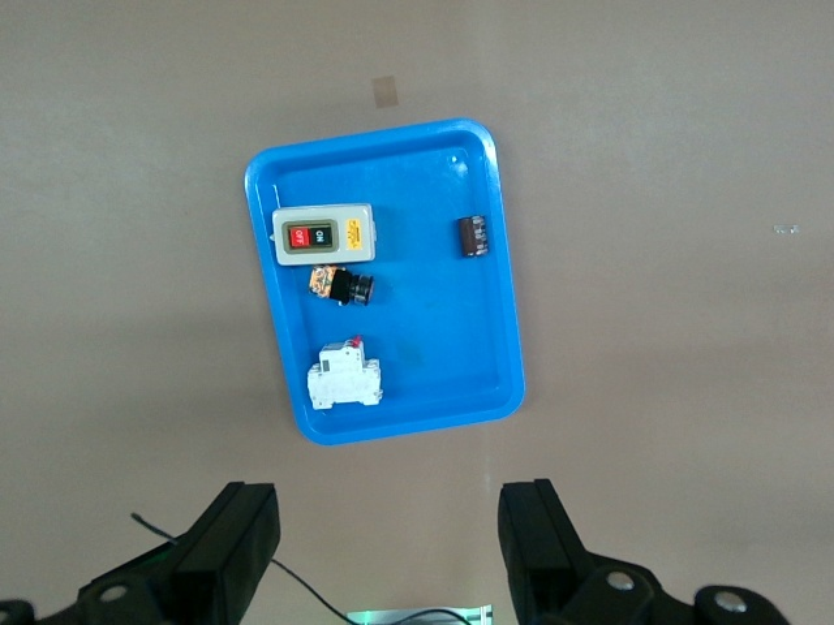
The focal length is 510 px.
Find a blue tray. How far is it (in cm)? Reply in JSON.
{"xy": [438, 324], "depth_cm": 58.7}
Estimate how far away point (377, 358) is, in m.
0.59
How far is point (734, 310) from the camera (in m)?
0.59
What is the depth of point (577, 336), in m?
0.59
